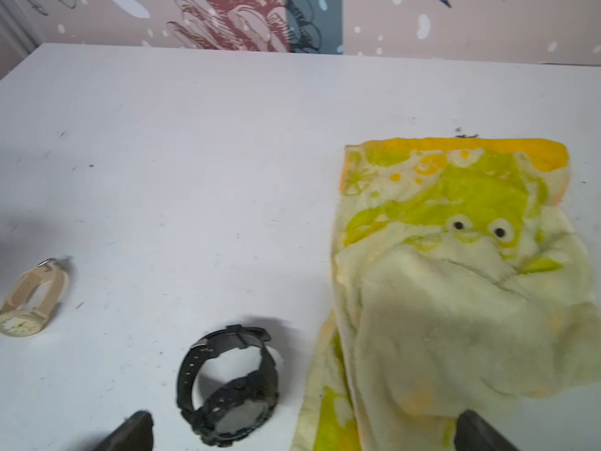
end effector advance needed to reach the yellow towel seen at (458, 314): 13 cm
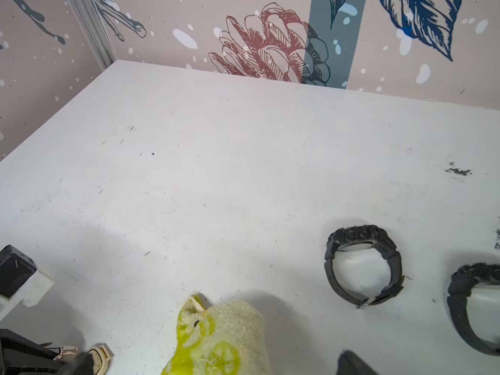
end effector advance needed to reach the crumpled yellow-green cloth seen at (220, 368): 6 cm
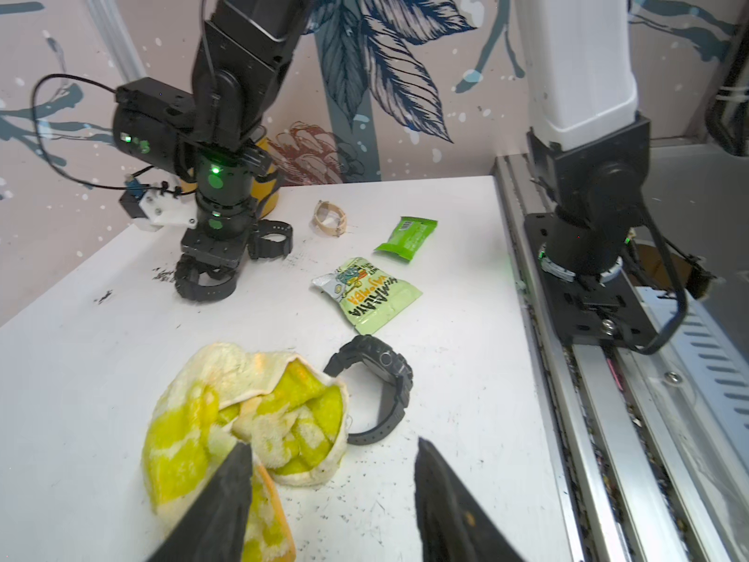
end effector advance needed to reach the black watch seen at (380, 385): 15 cm
